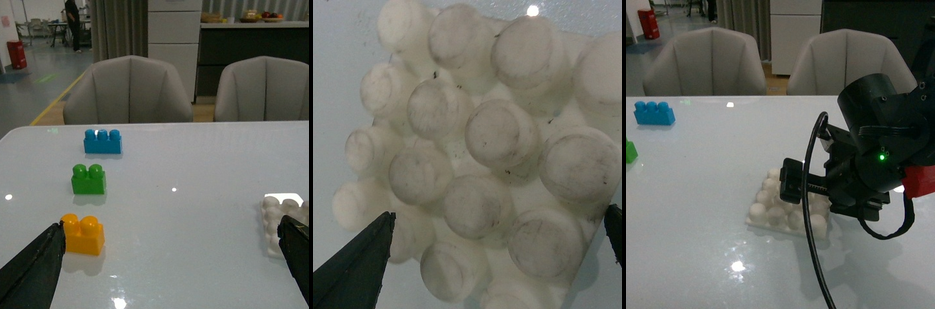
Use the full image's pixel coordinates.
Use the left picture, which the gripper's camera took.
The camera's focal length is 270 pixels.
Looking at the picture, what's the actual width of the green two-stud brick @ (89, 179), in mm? ~67 millimeters
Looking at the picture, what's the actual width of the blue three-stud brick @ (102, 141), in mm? ~63 millimeters
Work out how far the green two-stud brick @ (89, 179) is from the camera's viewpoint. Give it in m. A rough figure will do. ~0.53 meters
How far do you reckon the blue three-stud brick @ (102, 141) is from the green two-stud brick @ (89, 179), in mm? ~181 millimeters
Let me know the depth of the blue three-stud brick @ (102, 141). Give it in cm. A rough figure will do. ~68 centimeters
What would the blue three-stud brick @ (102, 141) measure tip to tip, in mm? ~98 millimeters
